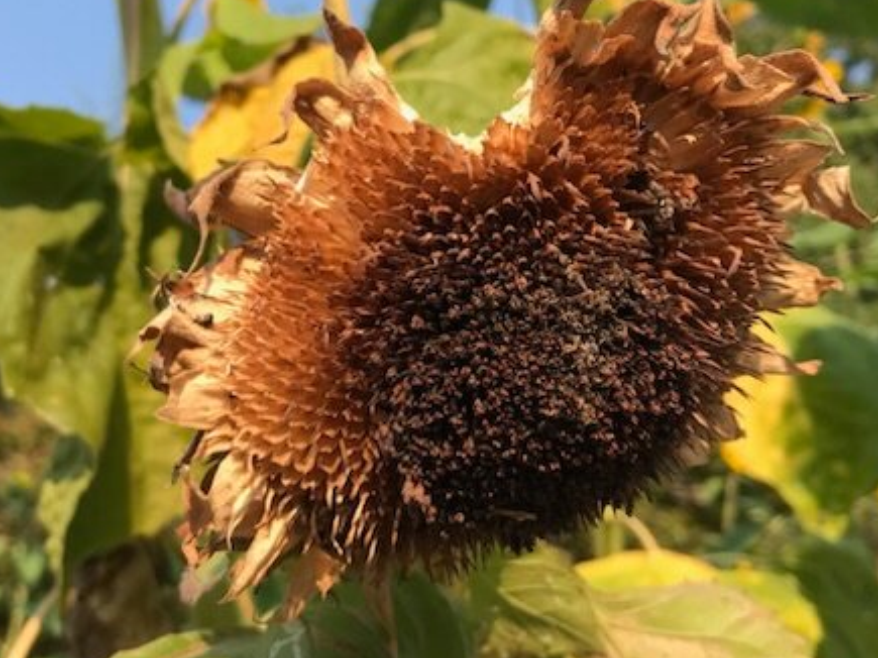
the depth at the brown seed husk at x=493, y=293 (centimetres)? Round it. Approx. 57 cm.
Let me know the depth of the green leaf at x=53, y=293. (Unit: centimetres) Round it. Approx. 79 cm.
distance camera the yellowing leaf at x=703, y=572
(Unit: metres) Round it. Approx. 0.84 m.
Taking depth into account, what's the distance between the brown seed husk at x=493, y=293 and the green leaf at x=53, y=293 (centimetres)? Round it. Approx. 27 cm.
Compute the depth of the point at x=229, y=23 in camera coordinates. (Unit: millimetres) Approx. 856 mm.
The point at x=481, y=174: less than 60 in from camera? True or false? True.
